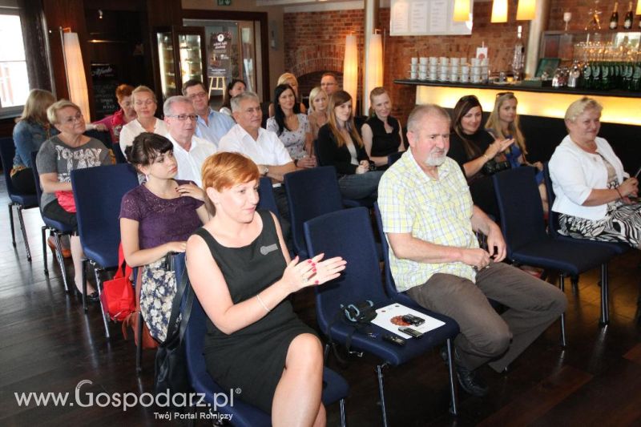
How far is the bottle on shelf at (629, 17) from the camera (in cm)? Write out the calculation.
Edges: (632, 1), (626, 29)
Real span ≈ 33.8 cm
Span in the image = sqrt((632 - 626)^2 + (29 - 1)^2) = 29 px
Focal length ≈ 560 px
Distance from the camera = focal length * real span / span in the image = 560 * 33.8 / 29 = 652.7 cm
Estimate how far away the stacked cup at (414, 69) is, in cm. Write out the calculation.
Edges: (414, 57), (413, 79)
Real span ≈ 32.7 cm
Span in the image = sqrt((414 - 413)^2 + (79 - 57)^2) = 22 px
Distance from the camera = focal length * real span / span in the image = 560 * 32.7 / 22 = 832.4 cm
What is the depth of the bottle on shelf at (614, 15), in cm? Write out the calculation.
Edges: (615, 1), (613, 29)
Real span ≈ 33.5 cm
Span in the image = sqrt((615 - 613)^2 + (29 - 1)^2) = 28 px
Distance from the camera = focal length * real span / span in the image = 560 * 33.5 / 28 = 670.0 cm
